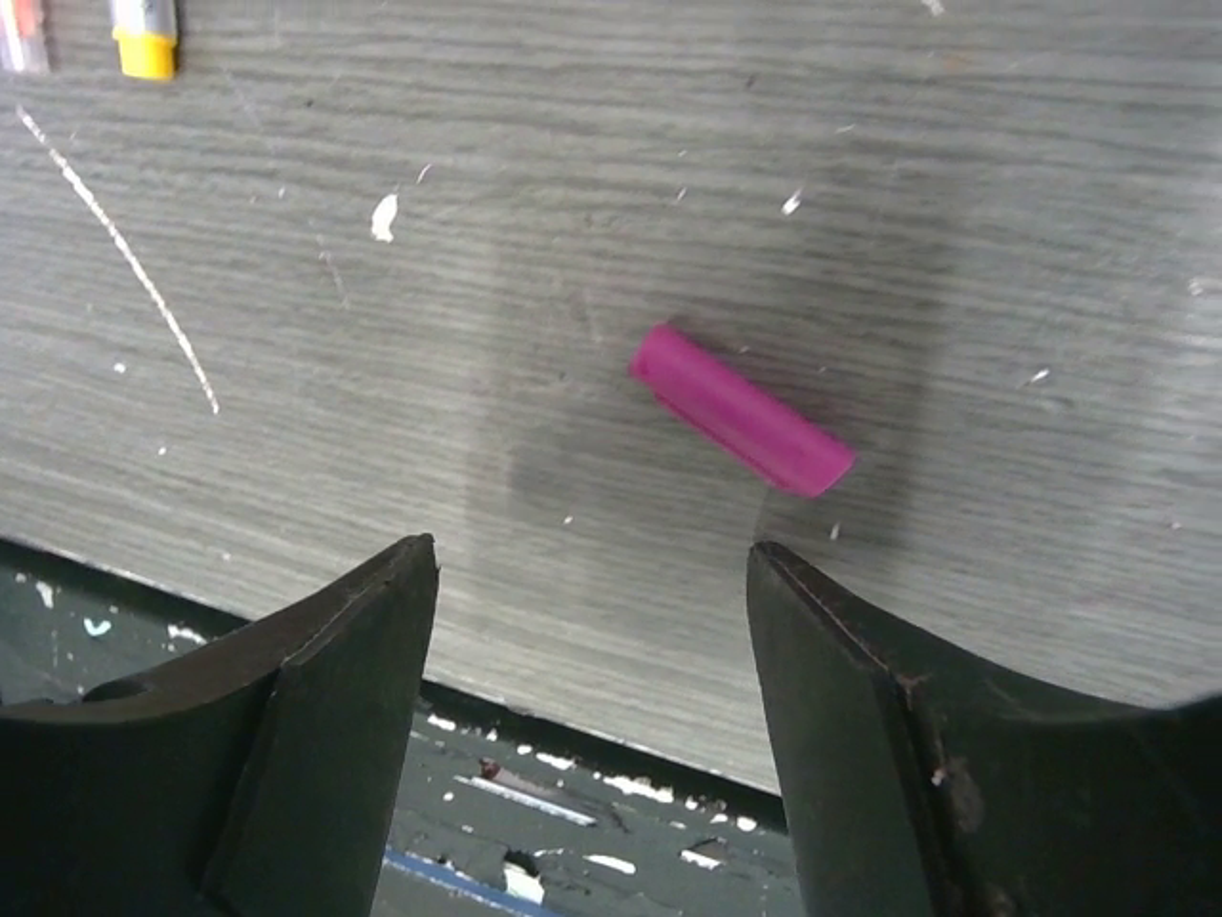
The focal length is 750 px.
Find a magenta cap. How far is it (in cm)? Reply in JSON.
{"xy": [766, 434], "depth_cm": 13.3}
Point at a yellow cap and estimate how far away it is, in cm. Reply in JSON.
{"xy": [146, 56], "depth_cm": 14.4}
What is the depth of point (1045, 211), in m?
0.113
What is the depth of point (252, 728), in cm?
7.4
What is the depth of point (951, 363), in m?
0.126
